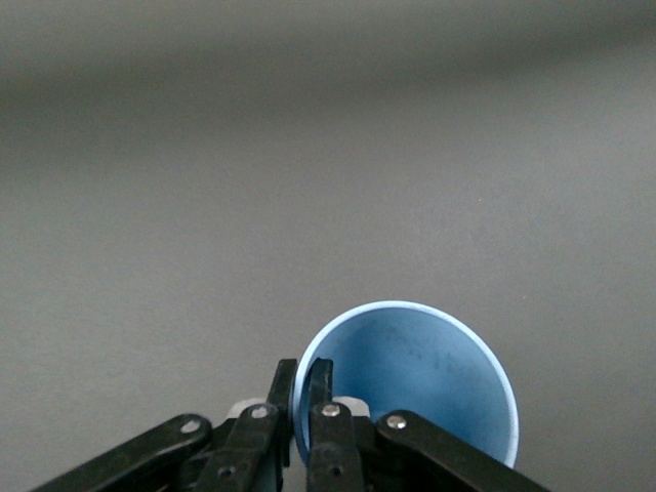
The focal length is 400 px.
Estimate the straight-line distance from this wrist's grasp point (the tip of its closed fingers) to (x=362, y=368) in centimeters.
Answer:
3.6

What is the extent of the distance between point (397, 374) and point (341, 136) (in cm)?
23.2

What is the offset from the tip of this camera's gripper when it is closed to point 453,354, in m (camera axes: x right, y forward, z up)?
(0.061, 0.001, 0.019)

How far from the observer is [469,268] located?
0.324m

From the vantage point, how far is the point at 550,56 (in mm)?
413

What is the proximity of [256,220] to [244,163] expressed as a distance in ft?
0.179

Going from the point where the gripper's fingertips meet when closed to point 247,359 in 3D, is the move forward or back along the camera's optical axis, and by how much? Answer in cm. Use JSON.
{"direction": "forward", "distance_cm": 12.1}

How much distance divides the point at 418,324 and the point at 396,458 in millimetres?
71

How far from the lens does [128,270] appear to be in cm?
29.8

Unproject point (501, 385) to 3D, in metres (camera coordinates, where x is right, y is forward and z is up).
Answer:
(0.062, 0.144, -0.049)

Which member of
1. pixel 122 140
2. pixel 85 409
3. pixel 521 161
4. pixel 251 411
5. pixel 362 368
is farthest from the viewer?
pixel 521 161

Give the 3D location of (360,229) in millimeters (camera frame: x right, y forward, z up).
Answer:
(24, 327, 18)

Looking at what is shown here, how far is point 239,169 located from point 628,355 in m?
0.348

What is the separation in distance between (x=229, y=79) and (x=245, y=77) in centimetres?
1.5

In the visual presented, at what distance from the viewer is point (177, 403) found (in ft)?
0.888

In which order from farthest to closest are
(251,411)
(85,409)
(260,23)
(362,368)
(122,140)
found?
(260,23) > (122,140) > (85,409) > (362,368) > (251,411)

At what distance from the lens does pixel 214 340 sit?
0.287m

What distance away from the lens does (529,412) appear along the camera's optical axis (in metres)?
0.290

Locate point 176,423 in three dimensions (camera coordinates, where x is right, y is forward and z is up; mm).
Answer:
(-44, 112, -49)

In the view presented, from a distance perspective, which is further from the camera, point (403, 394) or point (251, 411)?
point (403, 394)

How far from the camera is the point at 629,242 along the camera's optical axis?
0.345 metres

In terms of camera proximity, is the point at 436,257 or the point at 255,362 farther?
the point at 436,257

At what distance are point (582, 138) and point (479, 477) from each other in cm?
39.1

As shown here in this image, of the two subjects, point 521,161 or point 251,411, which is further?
point 521,161

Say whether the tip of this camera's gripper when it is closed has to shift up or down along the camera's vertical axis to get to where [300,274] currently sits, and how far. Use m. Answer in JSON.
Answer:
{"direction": "up", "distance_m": 0.044}

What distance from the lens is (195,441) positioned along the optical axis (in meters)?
0.107

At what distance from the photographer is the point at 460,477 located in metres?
0.090
